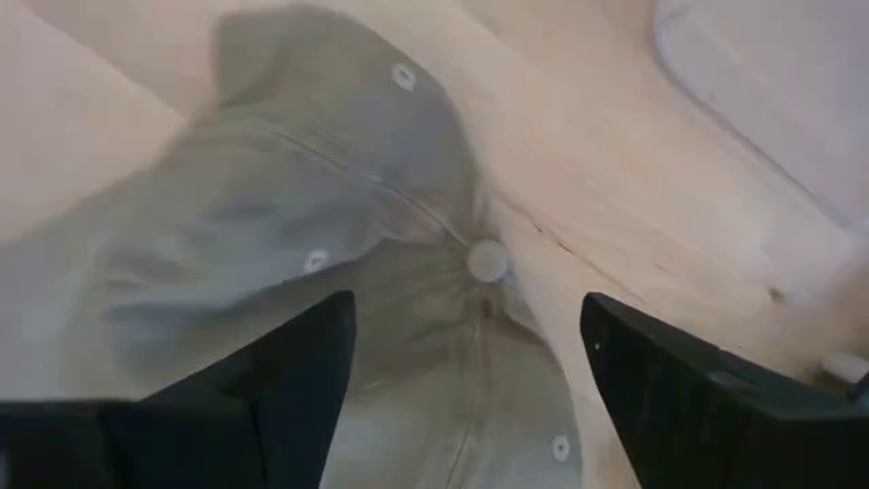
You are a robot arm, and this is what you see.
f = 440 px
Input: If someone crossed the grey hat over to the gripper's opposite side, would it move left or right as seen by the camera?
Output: Right
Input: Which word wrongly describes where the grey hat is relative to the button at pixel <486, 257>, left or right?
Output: Right
